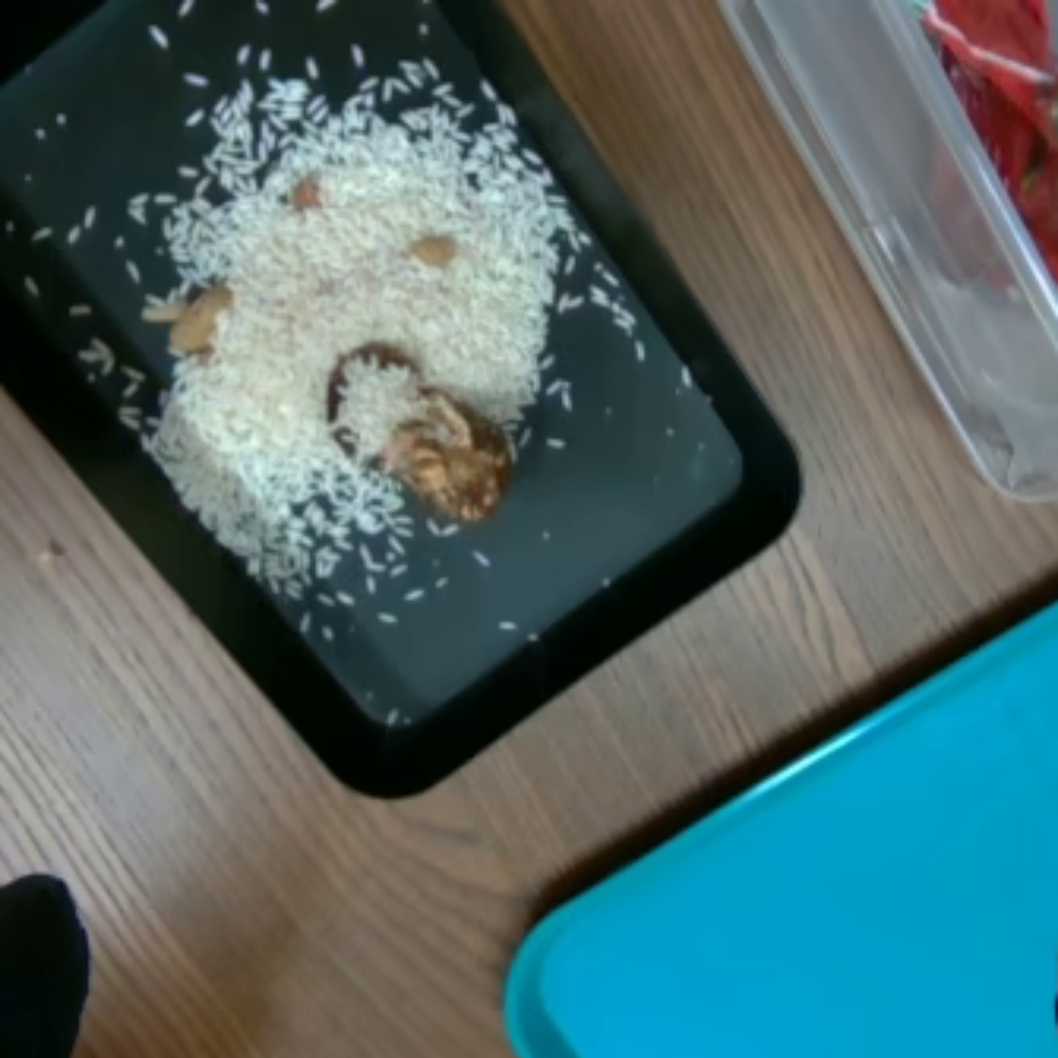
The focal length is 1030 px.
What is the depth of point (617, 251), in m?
0.344
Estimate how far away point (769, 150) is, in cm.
34.3
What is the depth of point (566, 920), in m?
0.394
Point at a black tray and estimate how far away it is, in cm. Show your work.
Position in the image: (655, 500)
Opposite edges: (93, 487), (553, 98)
Span in the image = √((553 − 93)² + (487 − 98)²) = 602 px
Actual span ≈ 19.8 cm
Distance = focal length × actual span ÷ span in the image = 1030 × 19.8 ÷ 602 = 33.9 cm
